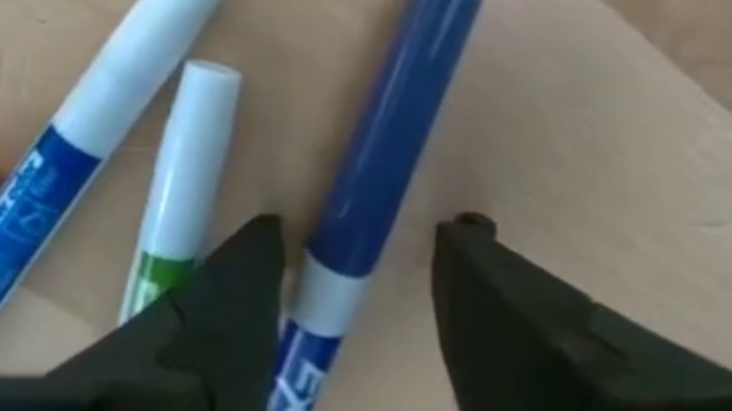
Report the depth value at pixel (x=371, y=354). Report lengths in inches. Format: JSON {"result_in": 4.8}
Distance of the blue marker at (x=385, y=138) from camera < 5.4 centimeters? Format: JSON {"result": false}
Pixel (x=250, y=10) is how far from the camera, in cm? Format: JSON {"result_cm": 9.8}
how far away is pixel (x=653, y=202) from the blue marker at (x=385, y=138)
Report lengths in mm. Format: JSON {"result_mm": 52}
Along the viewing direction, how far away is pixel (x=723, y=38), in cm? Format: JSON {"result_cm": 11.0}
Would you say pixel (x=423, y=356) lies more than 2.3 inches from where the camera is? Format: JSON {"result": true}
